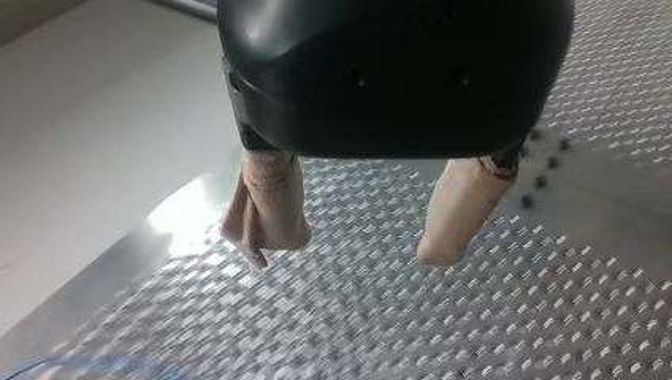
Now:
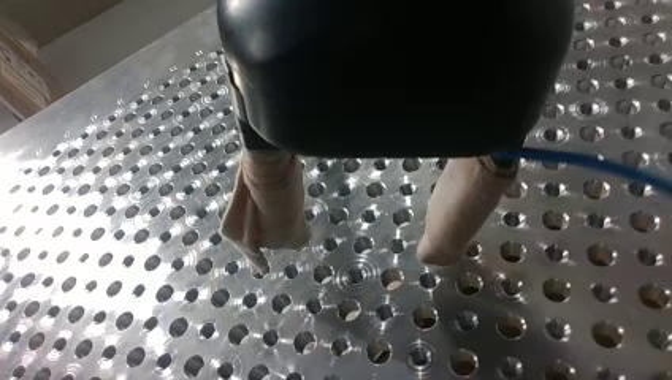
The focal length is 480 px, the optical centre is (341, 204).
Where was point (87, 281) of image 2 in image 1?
out of view
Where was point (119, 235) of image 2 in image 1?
out of view
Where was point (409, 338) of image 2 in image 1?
out of view
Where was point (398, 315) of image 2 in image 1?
out of view
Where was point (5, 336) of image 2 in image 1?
out of view
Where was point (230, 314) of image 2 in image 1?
out of view
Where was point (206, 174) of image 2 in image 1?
out of view
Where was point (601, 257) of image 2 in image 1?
out of view
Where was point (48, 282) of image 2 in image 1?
out of view
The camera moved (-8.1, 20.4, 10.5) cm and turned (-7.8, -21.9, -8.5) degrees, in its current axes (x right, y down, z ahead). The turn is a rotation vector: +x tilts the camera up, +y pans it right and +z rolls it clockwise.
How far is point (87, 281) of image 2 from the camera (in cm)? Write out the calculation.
Match in image 1: out of view, so can't triangulate
Depth by eye ≈ 22.8 cm
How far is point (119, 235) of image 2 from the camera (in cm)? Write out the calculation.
Match in image 1: out of view, so can't triangulate
Depth by eye ≈ 24.1 cm
